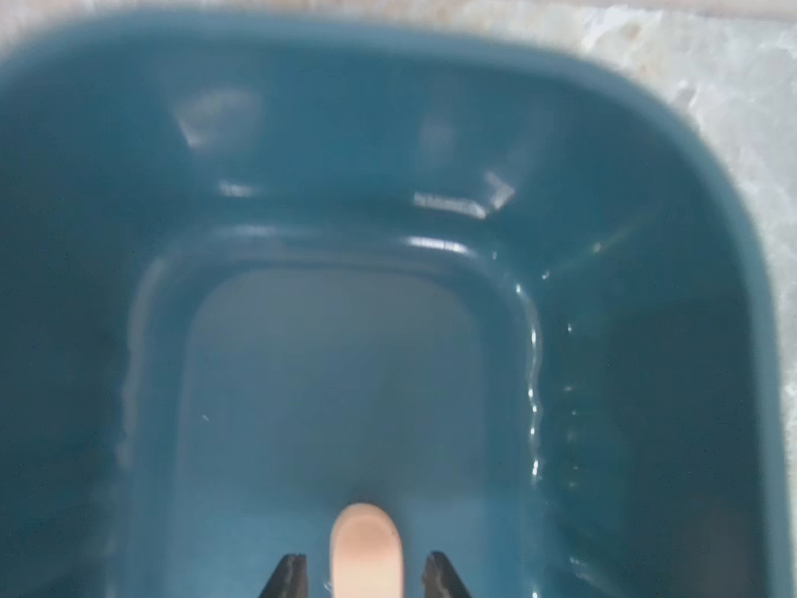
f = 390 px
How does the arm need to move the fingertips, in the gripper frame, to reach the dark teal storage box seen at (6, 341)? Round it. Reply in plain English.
To get to the dark teal storage box seen at (6, 341): 3 inches to the left, 2 inches up and 1 inch forward.
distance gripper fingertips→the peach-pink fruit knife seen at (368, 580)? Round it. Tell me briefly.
Approximately 1 inch.
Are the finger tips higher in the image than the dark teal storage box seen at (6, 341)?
No.
